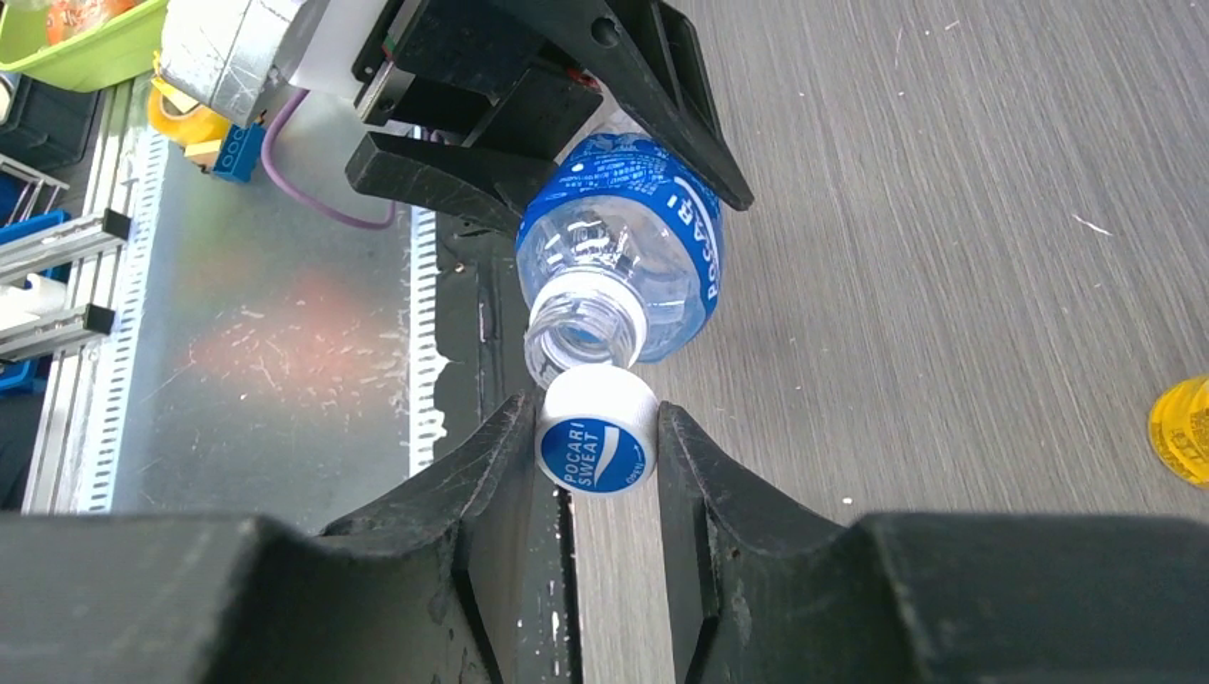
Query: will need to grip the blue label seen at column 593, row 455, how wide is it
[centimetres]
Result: Measured across, the blue label seen at column 593, row 455 comes to 2.4 centimetres.
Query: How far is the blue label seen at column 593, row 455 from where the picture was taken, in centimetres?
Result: The z-distance from the camera to the blue label seen at column 593, row 455 is 13.8 centimetres.
